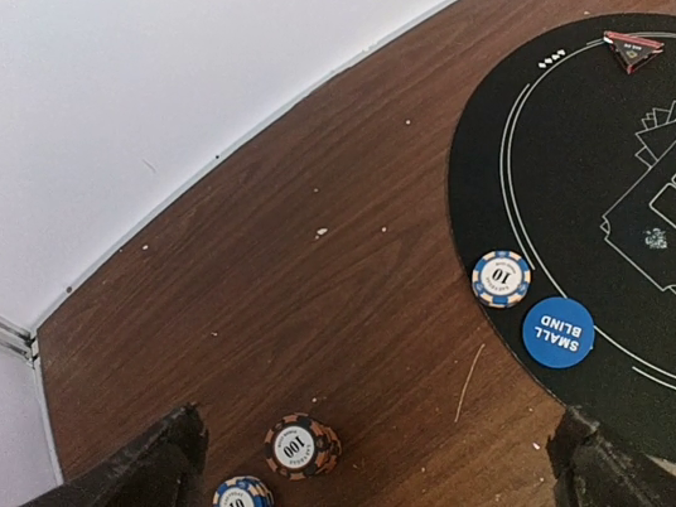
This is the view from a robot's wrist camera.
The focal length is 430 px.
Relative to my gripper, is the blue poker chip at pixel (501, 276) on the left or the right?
right

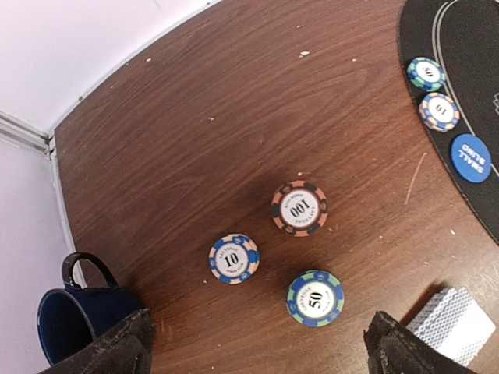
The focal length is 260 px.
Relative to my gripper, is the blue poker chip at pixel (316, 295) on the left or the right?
right

